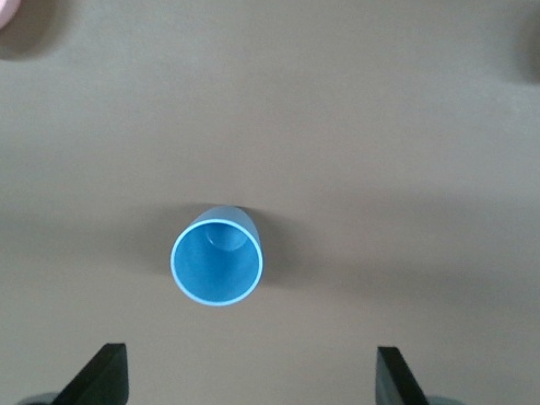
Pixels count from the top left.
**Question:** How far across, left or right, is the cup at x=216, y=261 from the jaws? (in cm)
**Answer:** left: 5.7cm

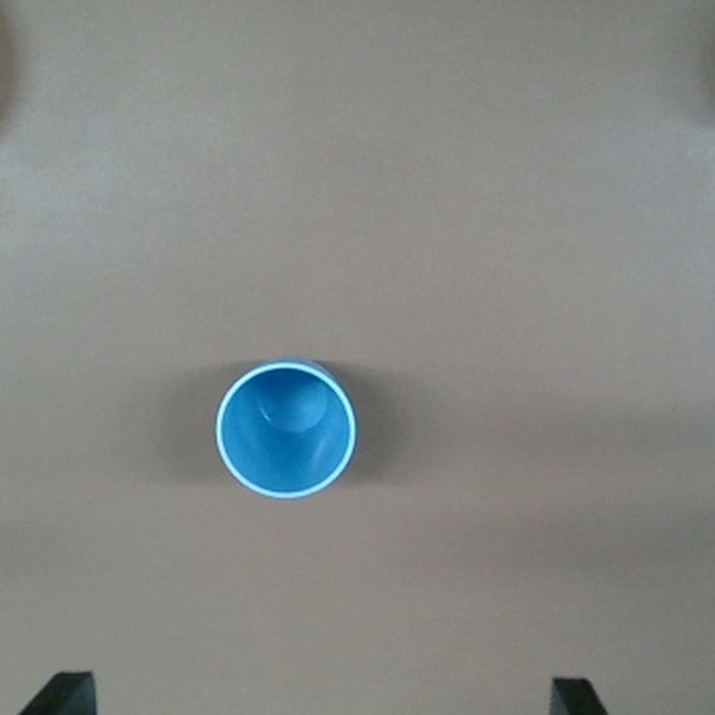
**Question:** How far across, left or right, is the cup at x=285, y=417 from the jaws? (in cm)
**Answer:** left: 5.2cm

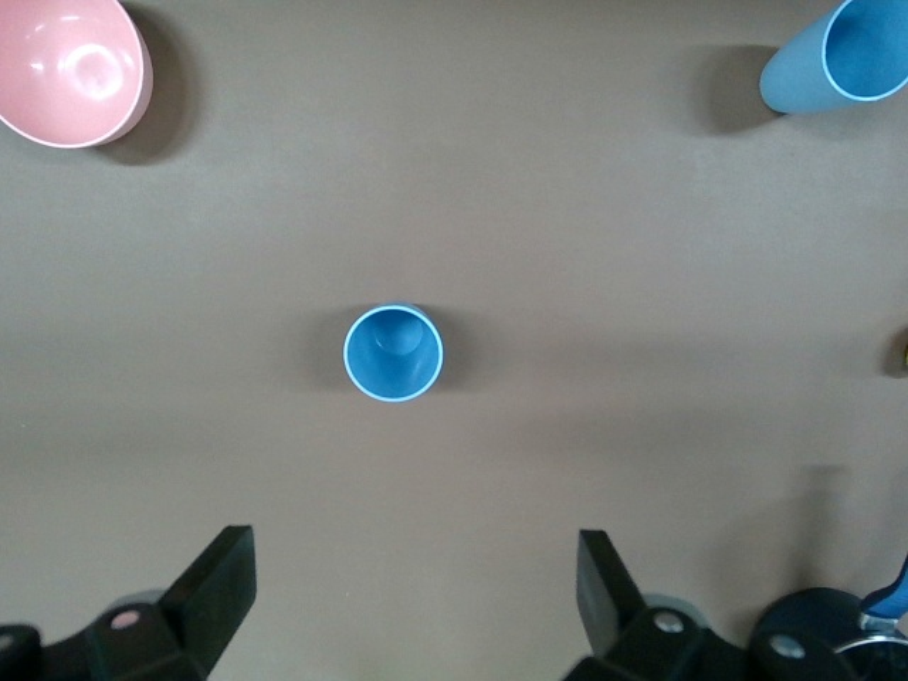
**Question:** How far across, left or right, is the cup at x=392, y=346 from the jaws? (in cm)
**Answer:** left: 4.9cm

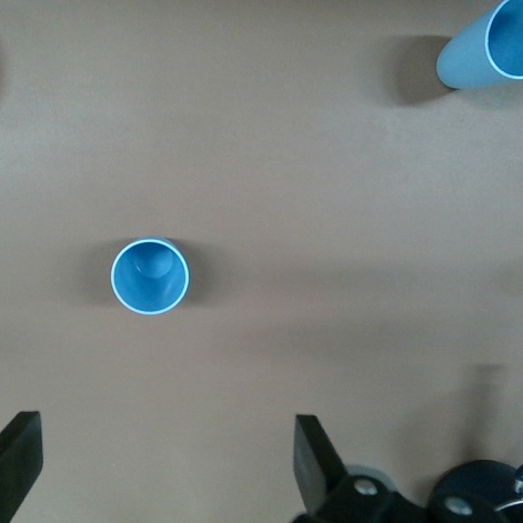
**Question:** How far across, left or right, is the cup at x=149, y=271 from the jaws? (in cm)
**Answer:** left: 4.9cm

